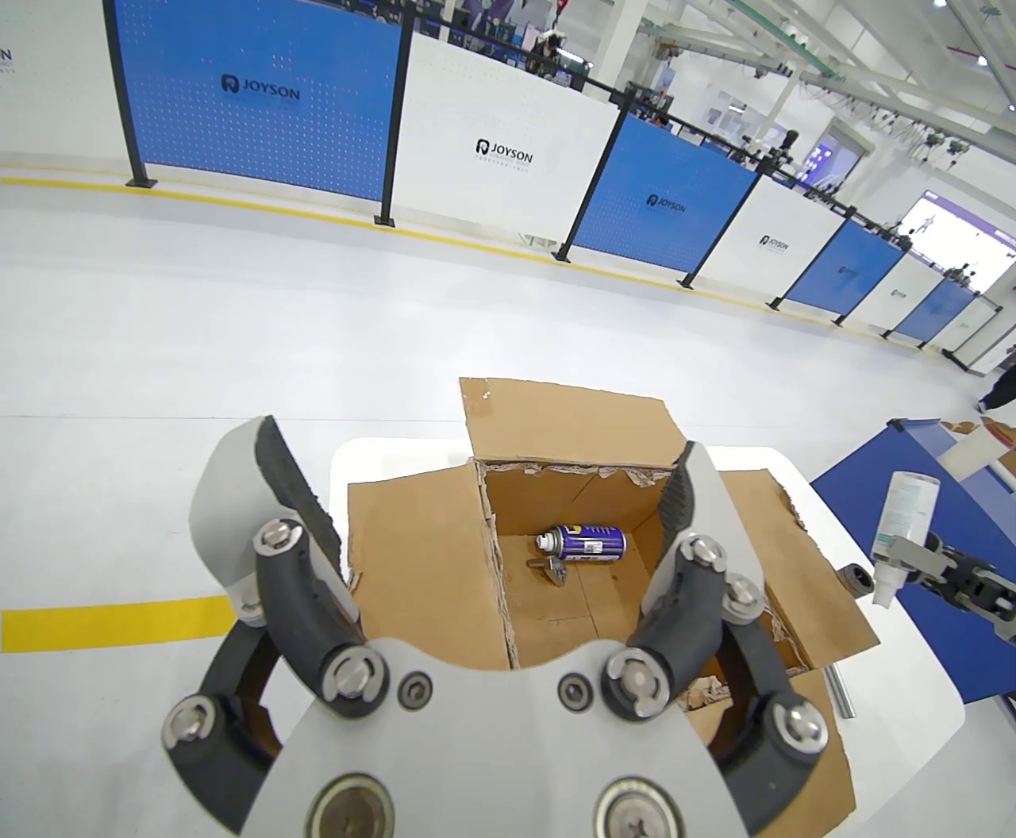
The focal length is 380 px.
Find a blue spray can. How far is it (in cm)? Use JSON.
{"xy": [585, 542], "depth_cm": 48.2}
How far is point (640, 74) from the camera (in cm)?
532.8
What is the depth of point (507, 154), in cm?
255.9
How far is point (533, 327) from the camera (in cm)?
232.7
